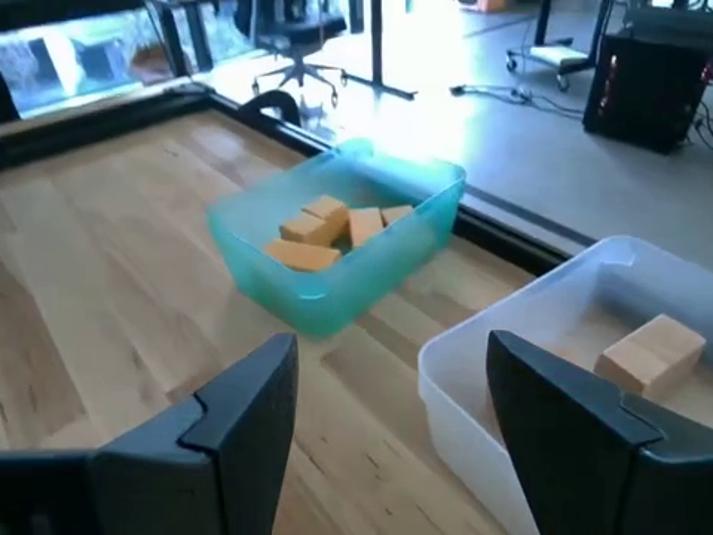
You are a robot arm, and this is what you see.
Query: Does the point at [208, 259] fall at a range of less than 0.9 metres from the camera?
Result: Yes.
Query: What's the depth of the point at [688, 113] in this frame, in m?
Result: 2.34
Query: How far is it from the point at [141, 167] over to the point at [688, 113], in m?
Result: 2.65
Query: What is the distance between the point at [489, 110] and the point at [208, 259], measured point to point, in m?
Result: 2.89
